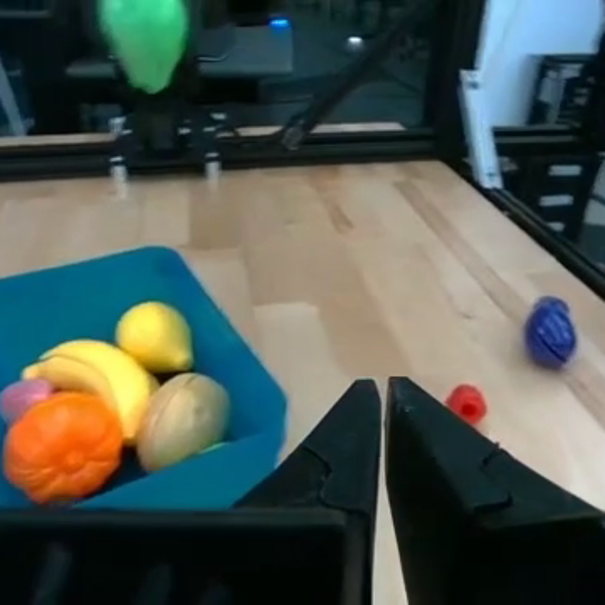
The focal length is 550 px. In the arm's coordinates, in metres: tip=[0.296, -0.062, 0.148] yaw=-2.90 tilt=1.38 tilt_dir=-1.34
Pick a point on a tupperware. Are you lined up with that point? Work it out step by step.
Tupperware: at (236, 419)
Spot straight below the gripper: below the image
Gap right in the image ≈ -0.058 m
Gap up in the image ≈ 0.133 m
Image right, in the arm's axes = (cos(yaw), sin(yaw)) = (cos(-2.90), sin(-2.90)) = (-0.971, -0.239)
Image up, in the arm's axes = (-sin(yaw), cos(yaw)) = (0.239, -0.971)
Move = gap right × image right + gap up × image up = -0.058 × (-0.971, -0.239) + 0.133 × (0.239, -0.971) = (0.088, -0.115) m
Goal = tip + move = (0.296, -0.062) + (0.088, -0.115) = (0.384, -0.177) m
Distance to move = √(0.088² + (-0.115)²) = 0.145 m
Lined up (within 0.02 m)? 0.145 ≥ 0.02, so no
